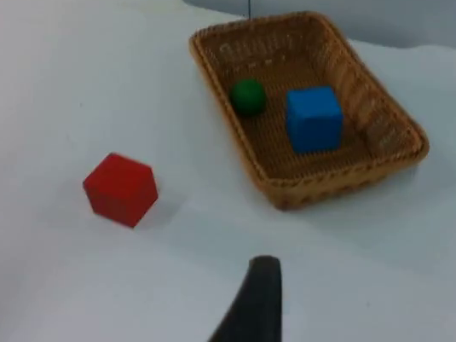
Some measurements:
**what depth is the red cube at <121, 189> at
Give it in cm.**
The red cube at <121, 189> sits about 49.3 centimetres away.

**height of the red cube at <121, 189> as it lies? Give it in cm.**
It stands 4.9 centimetres high.

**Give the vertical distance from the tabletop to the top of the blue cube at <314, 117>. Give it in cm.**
It reaches 6.8 centimetres.

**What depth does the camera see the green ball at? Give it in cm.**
That's 59.6 centimetres.

